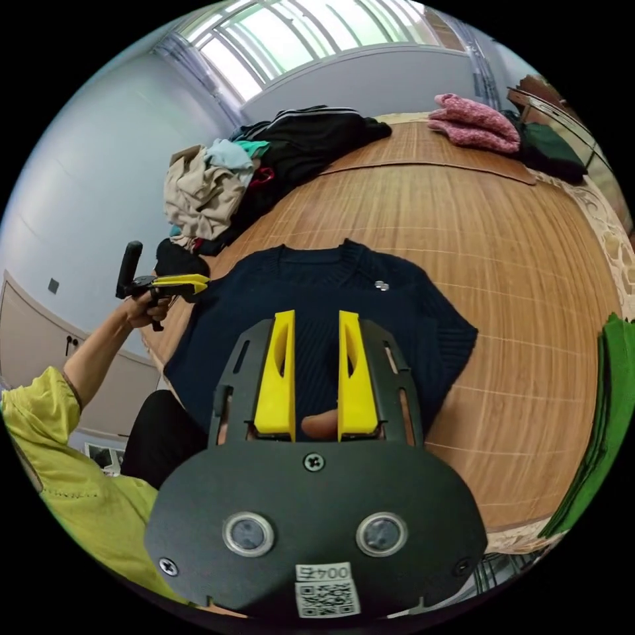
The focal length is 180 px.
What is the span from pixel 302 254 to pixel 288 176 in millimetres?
363

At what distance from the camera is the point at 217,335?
1.093ft

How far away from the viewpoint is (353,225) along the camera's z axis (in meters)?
0.33

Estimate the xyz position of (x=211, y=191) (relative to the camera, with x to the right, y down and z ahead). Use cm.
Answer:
(-33.6, -40.9, 43.4)

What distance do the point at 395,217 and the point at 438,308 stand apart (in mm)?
209

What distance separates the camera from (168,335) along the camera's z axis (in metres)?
0.49

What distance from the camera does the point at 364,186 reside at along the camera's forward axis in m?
0.38

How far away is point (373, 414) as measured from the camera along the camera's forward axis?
63mm

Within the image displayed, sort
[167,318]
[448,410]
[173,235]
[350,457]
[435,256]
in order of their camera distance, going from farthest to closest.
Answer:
1. [173,235]
2. [167,318]
3. [435,256]
4. [448,410]
5. [350,457]

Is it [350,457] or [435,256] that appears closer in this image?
[350,457]

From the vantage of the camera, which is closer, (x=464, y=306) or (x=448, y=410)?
(x=448, y=410)

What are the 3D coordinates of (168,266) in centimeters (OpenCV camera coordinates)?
(-62.2, -22.8, 59.3)

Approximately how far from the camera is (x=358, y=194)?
1.216 feet

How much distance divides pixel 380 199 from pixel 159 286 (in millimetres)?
499

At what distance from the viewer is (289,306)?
282 mm

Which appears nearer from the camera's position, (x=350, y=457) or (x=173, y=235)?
(x=350, y=457)

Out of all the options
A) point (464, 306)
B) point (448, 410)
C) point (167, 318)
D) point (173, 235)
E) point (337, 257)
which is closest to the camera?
point (448, 410)

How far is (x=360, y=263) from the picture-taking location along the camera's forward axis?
269 mm

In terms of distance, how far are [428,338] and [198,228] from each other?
0.76 metres

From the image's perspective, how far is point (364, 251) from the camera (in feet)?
0.89

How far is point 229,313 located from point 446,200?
1.614 feet

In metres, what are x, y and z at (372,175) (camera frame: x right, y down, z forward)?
(0.143, -0.385, 0.383)

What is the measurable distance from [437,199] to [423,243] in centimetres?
13.9
